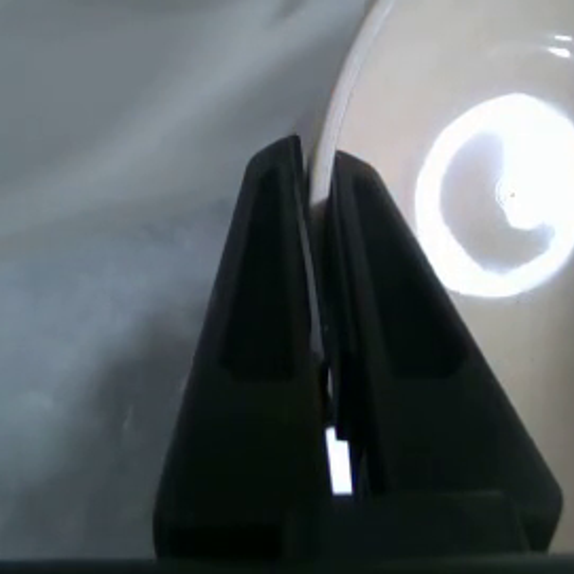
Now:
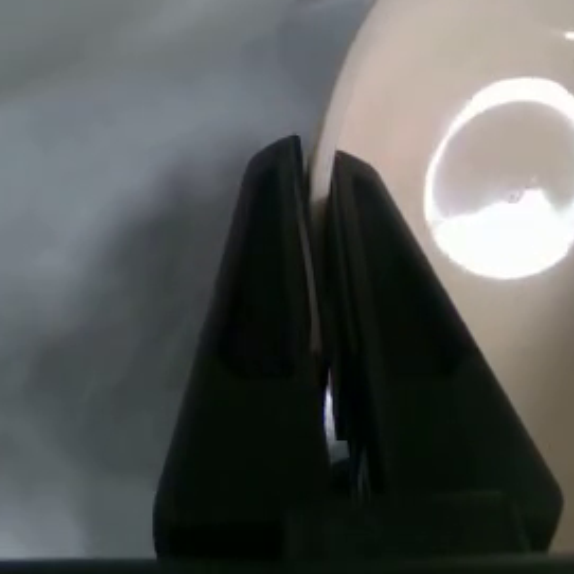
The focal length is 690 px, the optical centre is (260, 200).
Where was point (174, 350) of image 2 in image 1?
[152, 487]
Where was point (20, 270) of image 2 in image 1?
[6, 412]
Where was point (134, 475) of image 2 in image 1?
out of view
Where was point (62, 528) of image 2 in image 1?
out of view
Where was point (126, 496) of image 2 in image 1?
out of view
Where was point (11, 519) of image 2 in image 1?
out of view
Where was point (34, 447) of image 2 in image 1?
out of view
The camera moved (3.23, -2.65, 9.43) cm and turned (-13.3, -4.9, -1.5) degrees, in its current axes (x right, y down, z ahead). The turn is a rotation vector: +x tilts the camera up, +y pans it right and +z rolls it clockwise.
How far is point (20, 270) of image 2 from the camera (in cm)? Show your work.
Same point in image 1: (6, 412)
Lens distortion: small
With the camera's turn undone = (6, 412) rotated by (13.3, 4.9, 1.5) degrees = (77, 237)
Shift in x = 77 - 20 = 57 px
Pixels from centre = 77 - 260 = -183 px
Depth = (focal length * move right - pixels from centre * move ahead) / shift = (690 * 3.23 - (-183) * 9.43) / 57 = (2228.7 - (-1725.69)) / 57 = 3954.39 / 57 = 69.4 cm
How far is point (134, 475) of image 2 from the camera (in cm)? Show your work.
Same point in image 1: out of view, so can't triangulate
Depth ≈ 73.1 cm
